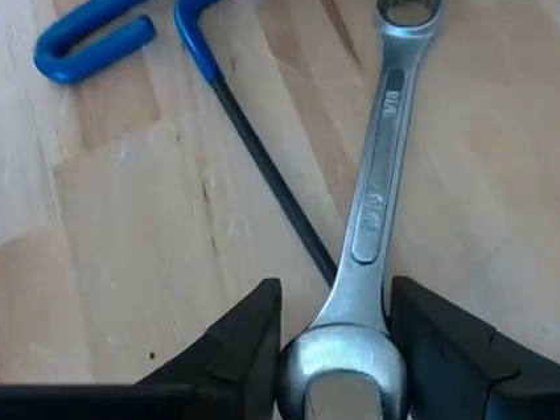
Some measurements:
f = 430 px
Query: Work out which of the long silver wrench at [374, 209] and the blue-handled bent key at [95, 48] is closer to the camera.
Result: The long silver wrench
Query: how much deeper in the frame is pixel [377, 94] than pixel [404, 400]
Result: Approx. 4.6cm
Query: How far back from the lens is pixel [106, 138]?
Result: Approx. 15.5cm
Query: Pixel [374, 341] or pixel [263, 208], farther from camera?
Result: Pixel [263, 208]
